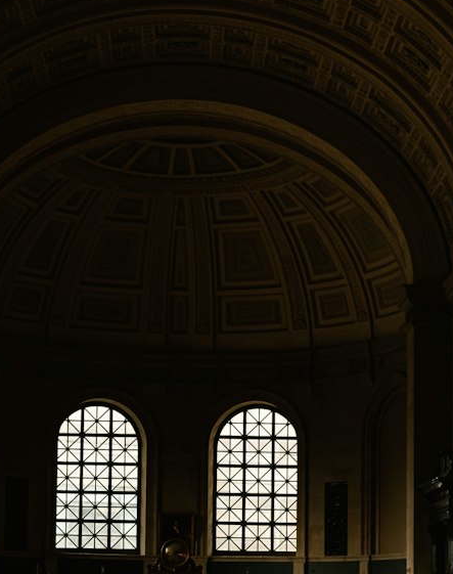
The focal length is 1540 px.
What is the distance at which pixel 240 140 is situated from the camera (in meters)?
39.4

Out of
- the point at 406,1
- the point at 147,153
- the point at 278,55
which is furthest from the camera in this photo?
the point at 147,153

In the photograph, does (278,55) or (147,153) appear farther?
(147,153)

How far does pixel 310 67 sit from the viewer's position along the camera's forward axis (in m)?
35.8

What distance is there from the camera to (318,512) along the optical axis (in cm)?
4385

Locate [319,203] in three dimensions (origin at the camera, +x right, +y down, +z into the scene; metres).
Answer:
(2.55, -2.30, 42.42)

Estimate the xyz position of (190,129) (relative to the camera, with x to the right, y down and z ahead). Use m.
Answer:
(-0.91, -4.01, 39.37)

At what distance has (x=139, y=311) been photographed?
4510cm

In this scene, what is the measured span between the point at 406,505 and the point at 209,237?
1006 centimetres

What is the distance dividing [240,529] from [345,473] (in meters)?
3.66

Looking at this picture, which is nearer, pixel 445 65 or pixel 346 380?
pixel 445 65

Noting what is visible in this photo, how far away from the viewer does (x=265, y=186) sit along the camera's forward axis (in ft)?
140

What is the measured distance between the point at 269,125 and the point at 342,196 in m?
4.95

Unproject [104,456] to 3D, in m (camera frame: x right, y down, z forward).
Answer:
(-3.54, 4.94, 44.76)

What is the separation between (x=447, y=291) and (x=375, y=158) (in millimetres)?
3527

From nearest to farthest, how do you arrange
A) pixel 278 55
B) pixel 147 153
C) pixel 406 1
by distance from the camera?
1. pixel 406 1
2. pixel 278 55
3. pixel 147 153

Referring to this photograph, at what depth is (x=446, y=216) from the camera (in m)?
35.6

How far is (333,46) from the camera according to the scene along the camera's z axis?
3354 cm

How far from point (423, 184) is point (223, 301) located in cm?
1056

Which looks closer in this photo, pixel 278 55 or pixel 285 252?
pixel 278 55

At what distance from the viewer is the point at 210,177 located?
141 ft

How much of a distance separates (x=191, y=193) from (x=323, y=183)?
13.1 ft

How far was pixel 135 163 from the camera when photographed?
4269 centimetres
